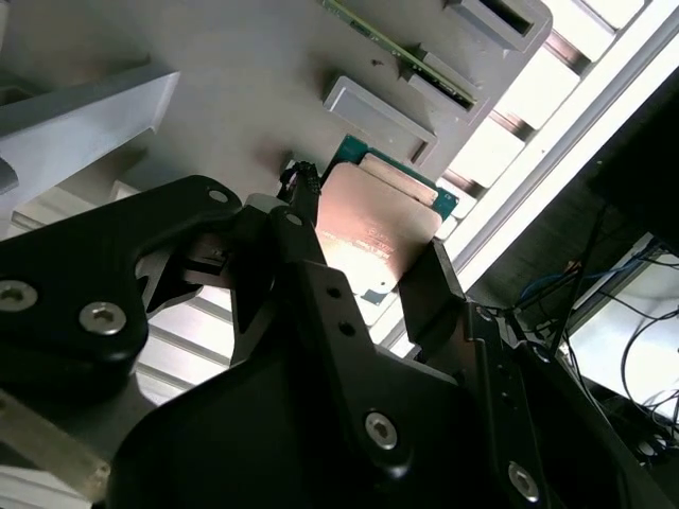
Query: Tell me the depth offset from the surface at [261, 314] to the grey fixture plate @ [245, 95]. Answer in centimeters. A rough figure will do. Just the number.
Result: 11
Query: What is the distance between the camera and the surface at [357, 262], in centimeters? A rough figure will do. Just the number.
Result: 15
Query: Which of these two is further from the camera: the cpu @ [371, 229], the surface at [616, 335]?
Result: surface at [616, 335]
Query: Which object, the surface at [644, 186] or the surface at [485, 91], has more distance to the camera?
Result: surface at [644, 186]
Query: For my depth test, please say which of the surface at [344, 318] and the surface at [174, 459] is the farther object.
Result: surface at [344, 318]
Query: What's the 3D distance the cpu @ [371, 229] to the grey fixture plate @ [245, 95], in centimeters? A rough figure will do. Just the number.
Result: 11
